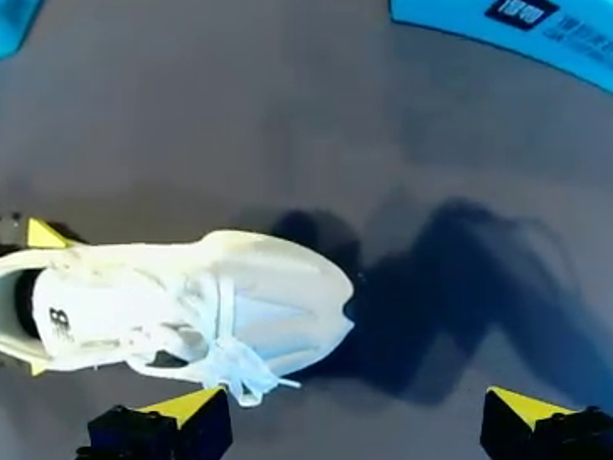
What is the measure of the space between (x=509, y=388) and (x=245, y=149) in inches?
13.35

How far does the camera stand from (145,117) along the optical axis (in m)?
0.273

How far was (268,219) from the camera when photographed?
27.9cm

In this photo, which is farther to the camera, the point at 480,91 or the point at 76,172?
the point at 480,91

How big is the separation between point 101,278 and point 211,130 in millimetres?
151

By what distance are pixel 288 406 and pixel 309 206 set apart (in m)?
0.167

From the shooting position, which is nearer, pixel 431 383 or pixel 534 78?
pixel 431 383

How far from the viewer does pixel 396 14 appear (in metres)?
0.287

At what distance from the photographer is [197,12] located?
28.1 cm

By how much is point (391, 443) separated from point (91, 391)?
0.282m

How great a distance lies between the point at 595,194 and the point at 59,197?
557 mm

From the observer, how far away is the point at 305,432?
0.271 metres

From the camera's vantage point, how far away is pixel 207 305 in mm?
190

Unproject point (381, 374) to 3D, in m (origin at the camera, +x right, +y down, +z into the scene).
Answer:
(0.062, 0.123, 0.280)

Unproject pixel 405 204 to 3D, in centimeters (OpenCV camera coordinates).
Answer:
(8.2, -2.2, 28.9)

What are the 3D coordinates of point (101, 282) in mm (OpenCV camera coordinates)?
(-118, 26, 177)

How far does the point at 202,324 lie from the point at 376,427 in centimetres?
19.2

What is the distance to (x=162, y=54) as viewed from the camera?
27.6cm

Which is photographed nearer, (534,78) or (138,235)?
(138,235)

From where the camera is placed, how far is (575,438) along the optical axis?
0.055 metres

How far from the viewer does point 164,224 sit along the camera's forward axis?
271 mm
